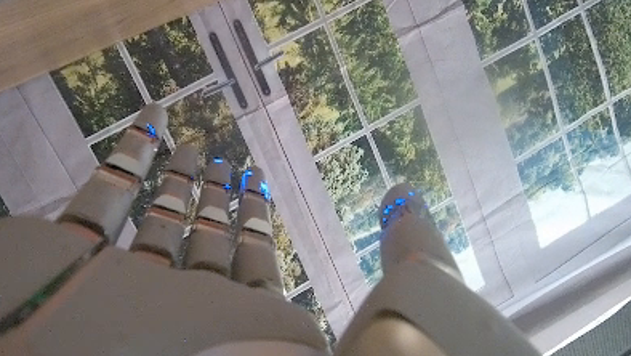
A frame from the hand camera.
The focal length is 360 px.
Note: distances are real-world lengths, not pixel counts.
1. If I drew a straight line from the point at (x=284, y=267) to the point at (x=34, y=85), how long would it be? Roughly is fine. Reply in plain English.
Straight line: 492 millimetres.
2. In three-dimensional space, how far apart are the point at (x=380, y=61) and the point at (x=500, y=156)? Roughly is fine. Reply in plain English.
Looks like 314 millimetres.
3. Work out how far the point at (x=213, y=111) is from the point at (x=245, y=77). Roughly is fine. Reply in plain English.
Around 76 millimetres, point to point.
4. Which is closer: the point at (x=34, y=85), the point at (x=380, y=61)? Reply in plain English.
It looks like the point at (x=34, y=85) is nearer.
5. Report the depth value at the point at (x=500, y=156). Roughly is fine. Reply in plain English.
Its depth is about 778 millimetres.
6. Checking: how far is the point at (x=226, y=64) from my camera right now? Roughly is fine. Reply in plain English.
587 millimetres.
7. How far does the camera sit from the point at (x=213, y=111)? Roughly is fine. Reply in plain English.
589 millimetres, roughly.
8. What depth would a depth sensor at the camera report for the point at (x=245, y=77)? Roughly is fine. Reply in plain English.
Approximately 600 millimetres.
